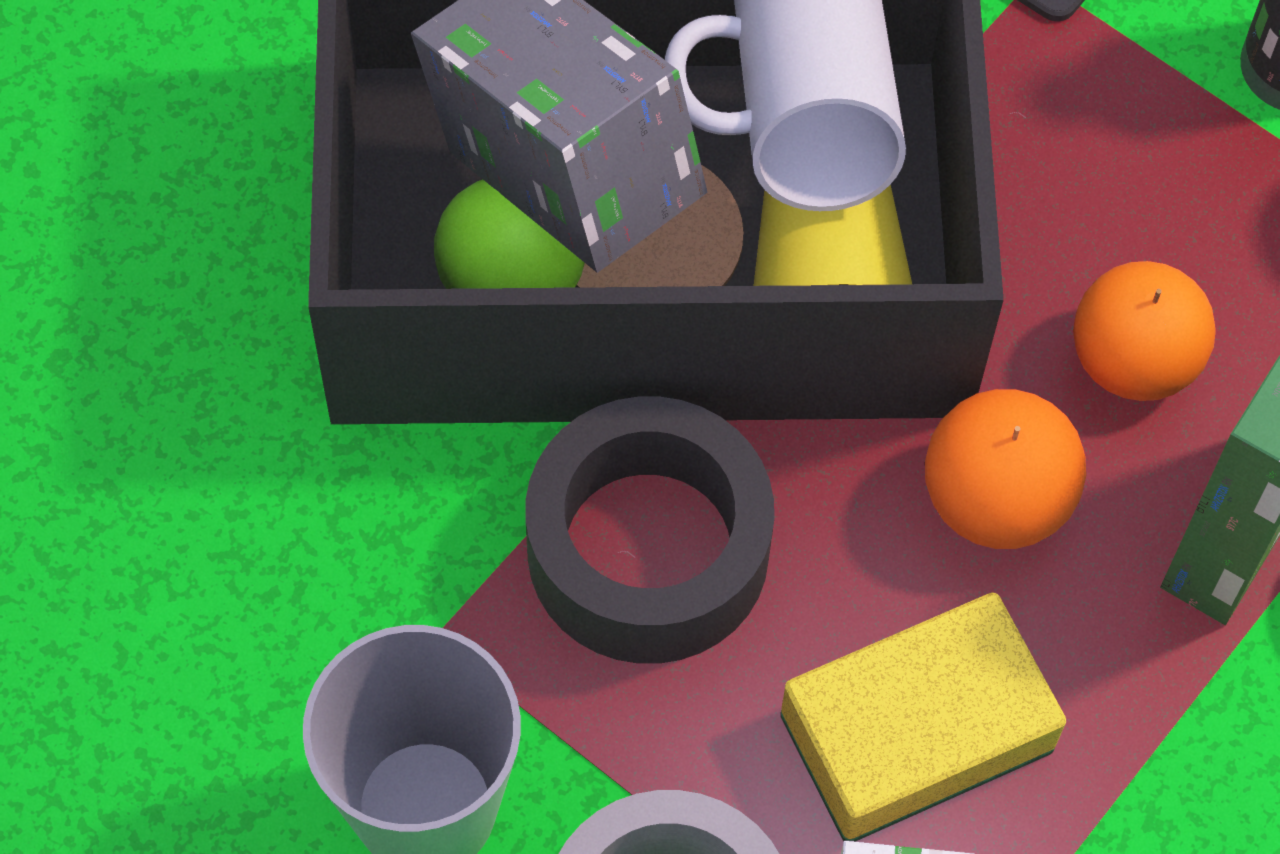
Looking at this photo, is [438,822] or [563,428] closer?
[438,822]

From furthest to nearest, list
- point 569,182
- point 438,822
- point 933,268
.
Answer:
1. point 933,268
2. point 569,182
3. point 438,822

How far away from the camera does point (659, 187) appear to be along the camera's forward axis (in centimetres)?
131.7

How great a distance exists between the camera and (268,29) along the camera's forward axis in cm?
148.5

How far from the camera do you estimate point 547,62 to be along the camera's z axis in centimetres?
129.9

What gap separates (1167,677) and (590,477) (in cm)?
27.6

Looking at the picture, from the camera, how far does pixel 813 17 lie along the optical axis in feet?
4.372

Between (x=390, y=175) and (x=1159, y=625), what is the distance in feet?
1.394

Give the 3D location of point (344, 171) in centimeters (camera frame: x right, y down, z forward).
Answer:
(-13.7, -11.9, 138.7)

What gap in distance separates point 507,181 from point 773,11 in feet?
0.467

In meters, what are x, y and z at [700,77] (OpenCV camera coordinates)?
(0.030, -0.172, 1.471)

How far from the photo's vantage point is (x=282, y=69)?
1.475m

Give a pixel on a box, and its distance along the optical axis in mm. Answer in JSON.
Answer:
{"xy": [563, 119], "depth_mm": 1275}

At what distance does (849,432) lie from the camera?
1394 millimetres

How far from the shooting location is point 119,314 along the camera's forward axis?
1417 mm

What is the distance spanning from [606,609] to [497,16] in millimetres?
267

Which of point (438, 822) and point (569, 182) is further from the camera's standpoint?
point (569, 182)

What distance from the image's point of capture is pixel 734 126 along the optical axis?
1326 millimetres
